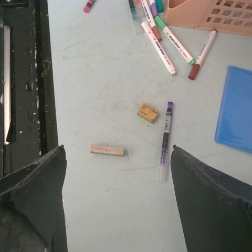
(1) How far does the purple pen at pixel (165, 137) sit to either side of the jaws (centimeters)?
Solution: Right: 7.9 cm.
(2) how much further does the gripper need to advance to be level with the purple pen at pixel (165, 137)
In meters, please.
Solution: 0.146 m.
